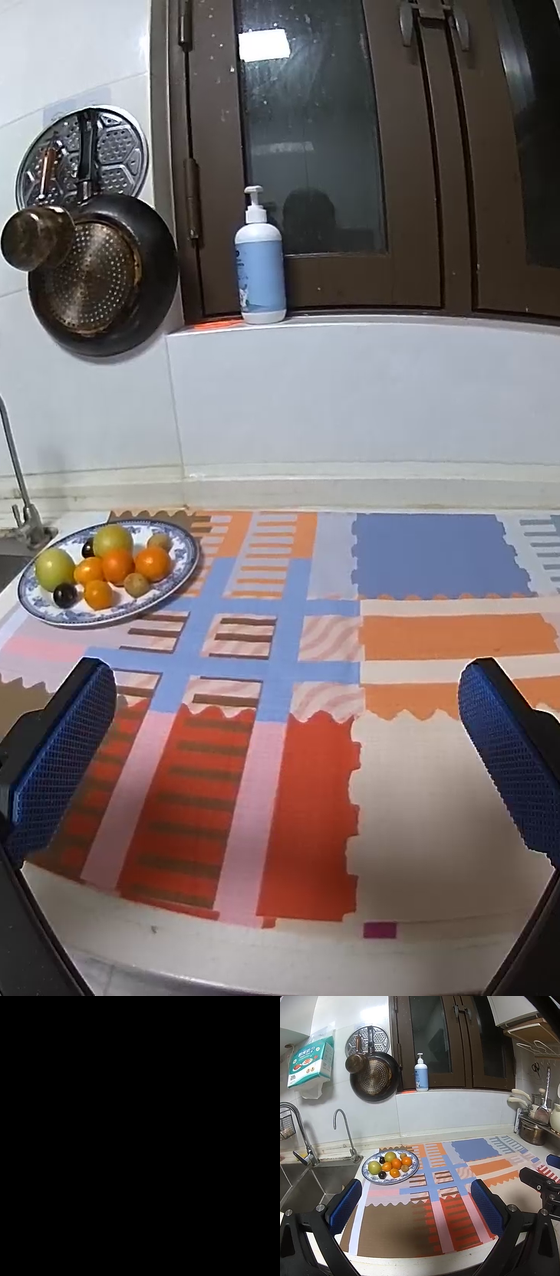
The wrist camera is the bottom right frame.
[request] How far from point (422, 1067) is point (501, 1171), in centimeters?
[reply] ~54.2cm
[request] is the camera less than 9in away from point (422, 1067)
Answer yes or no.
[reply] No
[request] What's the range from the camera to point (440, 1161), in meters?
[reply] ~0.505m
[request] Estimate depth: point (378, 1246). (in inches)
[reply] ~8.1in
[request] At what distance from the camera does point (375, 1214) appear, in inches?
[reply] ~11.4in
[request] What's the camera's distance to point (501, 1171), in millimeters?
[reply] ~403mm
